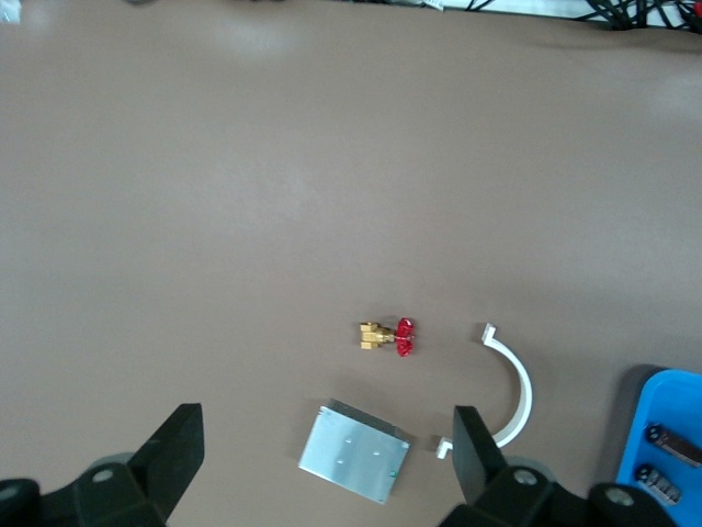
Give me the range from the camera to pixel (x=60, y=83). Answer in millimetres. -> 646 mm
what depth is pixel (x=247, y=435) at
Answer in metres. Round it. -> 0.64 m
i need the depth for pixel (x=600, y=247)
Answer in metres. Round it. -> 0.57 m
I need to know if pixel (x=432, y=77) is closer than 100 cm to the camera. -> yes
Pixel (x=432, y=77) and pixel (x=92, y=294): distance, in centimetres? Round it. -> 61 cm
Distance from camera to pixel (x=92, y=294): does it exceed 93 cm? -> no
